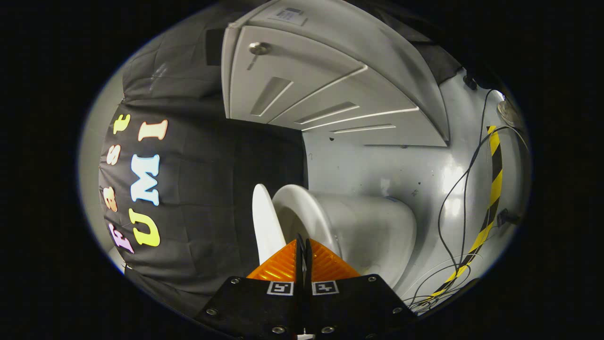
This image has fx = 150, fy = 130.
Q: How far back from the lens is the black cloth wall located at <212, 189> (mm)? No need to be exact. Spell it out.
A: Nine hundred five millimetres
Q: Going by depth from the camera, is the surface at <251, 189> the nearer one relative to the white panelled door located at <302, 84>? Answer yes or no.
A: No
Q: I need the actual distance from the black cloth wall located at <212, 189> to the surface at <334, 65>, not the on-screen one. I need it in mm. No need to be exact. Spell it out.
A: One thousand sixty millimetres
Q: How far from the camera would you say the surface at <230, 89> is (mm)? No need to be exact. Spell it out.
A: One hundred eighty-eight millimetres
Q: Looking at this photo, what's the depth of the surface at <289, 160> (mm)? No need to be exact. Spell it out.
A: One thousand two hundred sixty-eight millimetres
